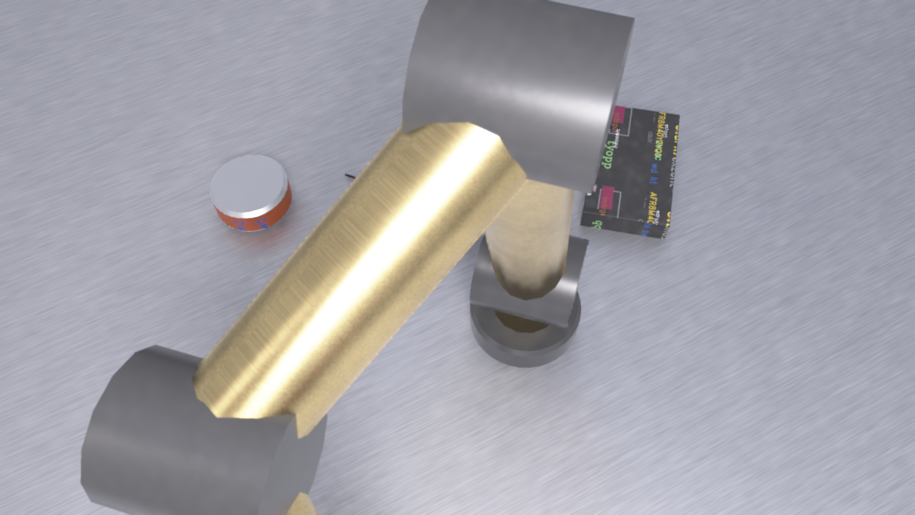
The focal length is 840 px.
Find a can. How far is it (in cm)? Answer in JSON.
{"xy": [251, 192], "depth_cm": 90.6}
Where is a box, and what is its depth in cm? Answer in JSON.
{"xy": [635, 174], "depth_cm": 92.2}
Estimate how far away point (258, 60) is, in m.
1.054
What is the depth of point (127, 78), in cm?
104.1
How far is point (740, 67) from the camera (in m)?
1.039
